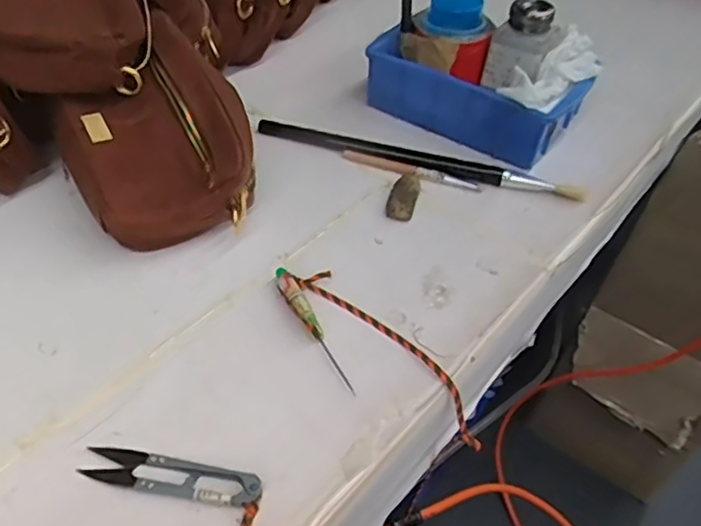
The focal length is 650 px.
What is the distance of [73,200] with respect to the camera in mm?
515

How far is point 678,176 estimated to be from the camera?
0.793 metres

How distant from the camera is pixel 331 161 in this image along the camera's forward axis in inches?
23.26

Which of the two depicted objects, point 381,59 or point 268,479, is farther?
point 381,59

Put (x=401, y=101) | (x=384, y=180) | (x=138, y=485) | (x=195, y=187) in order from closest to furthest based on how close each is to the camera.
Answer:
(x=138, y=485) < (x=195, y=187) < (x=384, y=180) < (x=401, y=101)

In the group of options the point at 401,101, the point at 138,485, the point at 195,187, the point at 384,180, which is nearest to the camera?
the point at 138,485

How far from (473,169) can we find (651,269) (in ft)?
1.573

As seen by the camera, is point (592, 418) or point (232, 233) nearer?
point (232, 233)

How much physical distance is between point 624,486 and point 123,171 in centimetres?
110.7

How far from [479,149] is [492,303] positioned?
0.628ft

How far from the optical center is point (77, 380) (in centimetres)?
40.9

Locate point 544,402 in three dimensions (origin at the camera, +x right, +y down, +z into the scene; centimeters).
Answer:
(36.3, 26.0, 120.9)

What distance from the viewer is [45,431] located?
1.249ft

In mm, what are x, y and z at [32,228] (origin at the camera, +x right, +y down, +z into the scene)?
(-241, -26, 490)

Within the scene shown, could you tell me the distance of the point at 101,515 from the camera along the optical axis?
1.140ft

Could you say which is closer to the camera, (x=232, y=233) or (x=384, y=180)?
(x=232, y=233)

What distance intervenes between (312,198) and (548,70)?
0.846ft

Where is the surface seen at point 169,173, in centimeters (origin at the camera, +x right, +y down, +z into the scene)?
(-13.6, -6.7, 48.5)

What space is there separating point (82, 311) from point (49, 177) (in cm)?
15.1

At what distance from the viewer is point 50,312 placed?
443 mm

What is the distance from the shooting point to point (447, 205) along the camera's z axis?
21.54 inches

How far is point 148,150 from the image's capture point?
1.624ft
